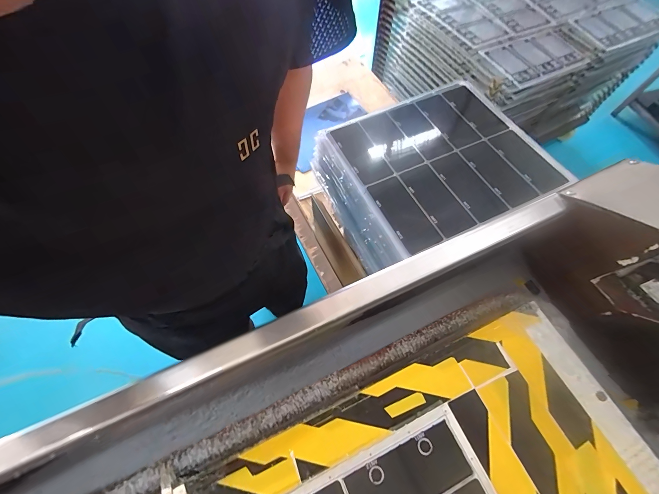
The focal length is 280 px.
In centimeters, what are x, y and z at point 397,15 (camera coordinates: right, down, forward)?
(28.5, -96.4, 115.4)

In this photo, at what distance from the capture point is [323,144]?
1.619ft

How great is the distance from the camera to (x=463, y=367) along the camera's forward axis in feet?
1.141

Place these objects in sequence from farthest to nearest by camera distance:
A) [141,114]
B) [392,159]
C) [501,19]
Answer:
[501,19] → [392,159] → [141,114]

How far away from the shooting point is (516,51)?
39.33 inches

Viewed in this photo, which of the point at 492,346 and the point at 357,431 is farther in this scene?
the point at 492,346

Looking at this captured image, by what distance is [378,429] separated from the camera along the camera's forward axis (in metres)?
0.319

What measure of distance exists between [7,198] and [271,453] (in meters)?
0.349

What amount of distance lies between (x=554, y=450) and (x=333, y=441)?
0.247 meters

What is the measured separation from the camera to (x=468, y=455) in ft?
1.017

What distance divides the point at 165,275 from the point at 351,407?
260 mm

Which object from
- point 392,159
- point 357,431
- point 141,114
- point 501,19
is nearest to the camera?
point 141,114

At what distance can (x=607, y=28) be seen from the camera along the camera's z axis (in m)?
1.086

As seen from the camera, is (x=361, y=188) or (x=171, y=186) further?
(x=361, y=188)

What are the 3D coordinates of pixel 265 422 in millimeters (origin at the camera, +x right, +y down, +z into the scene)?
(-79, 217, 343)

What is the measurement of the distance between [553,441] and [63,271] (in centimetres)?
52.8

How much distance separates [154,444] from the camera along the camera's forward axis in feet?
1.434

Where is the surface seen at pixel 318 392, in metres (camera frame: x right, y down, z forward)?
(-0.014, 0.188, 0.358)

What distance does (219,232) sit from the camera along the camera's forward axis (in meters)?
0.327

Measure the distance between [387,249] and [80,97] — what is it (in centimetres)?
38.3

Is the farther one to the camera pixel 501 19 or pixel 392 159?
pixel 501 19

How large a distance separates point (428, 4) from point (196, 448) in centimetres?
153.1

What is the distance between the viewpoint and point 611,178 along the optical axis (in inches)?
14.55
